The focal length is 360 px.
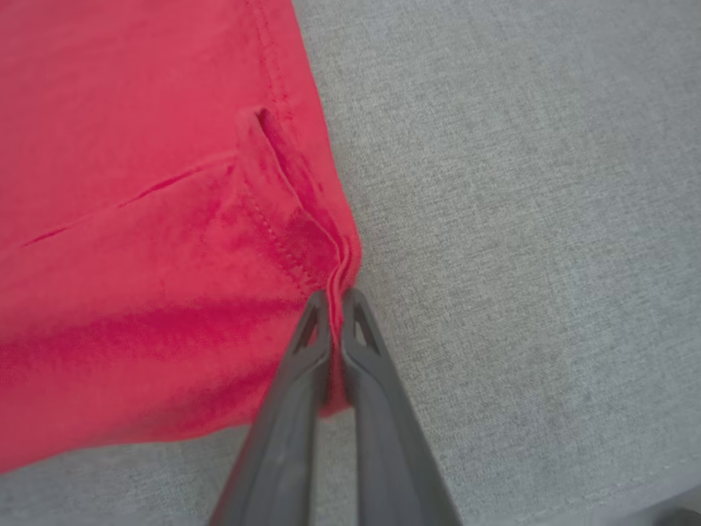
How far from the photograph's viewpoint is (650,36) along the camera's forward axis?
159 millimetres

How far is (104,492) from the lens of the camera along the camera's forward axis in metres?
0.106

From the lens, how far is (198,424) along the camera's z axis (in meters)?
0.115

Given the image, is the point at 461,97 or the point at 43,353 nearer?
the point at 43,353

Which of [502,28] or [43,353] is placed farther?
[502,28]

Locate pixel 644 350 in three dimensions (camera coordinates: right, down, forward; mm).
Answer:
(100, 29, 117)

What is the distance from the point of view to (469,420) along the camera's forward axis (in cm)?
11.2

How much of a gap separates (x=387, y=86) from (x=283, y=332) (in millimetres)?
103

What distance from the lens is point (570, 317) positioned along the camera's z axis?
0.120 metres

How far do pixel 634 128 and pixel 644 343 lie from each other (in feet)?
0.277

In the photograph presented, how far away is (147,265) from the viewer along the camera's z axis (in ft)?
0.405

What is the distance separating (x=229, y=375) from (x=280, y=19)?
0.456ft

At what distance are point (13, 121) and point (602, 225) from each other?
0.744 feet

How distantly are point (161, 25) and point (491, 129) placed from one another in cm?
13.9

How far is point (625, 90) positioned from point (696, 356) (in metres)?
0.107

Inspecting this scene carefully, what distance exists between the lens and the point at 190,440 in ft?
0.377

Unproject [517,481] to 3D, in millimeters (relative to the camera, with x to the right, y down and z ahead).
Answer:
(53, 70, 108)

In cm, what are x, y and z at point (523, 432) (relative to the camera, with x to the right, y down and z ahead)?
(5.6, 5.5, 11.2)

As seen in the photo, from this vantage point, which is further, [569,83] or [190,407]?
[569,83]

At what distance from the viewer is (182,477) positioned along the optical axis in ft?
0.357

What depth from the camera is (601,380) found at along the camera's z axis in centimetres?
11.6
